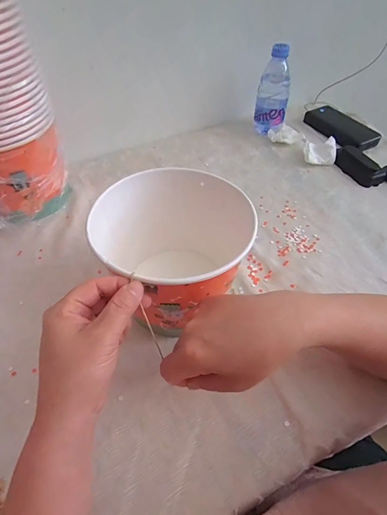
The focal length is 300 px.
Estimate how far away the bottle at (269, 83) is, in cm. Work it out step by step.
Opposite edges: (281, 43), (266, 135)
True size ≈ 19.0 cm
Size in the image = √((281 − 266)² + (135 − 43)²) = 93 px
Distance from the camera = focal length × true size / size in the image = 300 × 19.0 / 93 = 61.3 cm
